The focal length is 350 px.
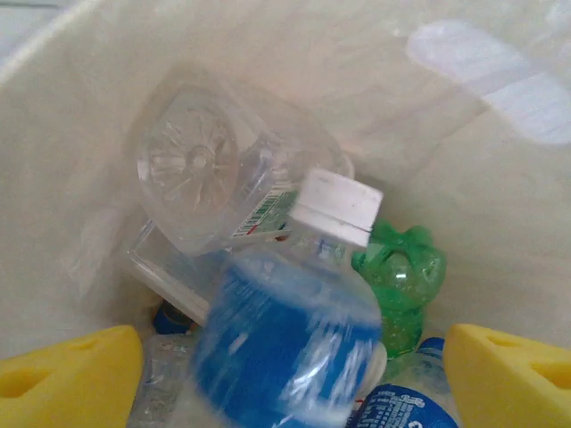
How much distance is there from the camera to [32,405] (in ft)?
0.191

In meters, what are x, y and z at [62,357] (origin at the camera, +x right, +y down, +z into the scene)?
(-0.048, 0.031, 0.074)

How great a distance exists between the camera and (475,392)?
0.079 meters

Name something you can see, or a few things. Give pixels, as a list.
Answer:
- green bottle (398,275)
- clear crumpled bottle (214,169)
- bin wall (356,71)

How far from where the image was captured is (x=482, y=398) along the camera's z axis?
0.253 feet

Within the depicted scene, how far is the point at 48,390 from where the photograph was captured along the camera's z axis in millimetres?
62

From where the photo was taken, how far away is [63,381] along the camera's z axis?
65 millimetres

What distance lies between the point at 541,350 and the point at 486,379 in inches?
0.50

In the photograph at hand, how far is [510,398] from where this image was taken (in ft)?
0.221

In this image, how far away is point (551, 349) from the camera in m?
0.075

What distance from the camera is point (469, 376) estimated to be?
3.22 inches

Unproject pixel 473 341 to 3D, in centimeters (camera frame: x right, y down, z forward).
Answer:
(4.3, 3.0, 8.0)
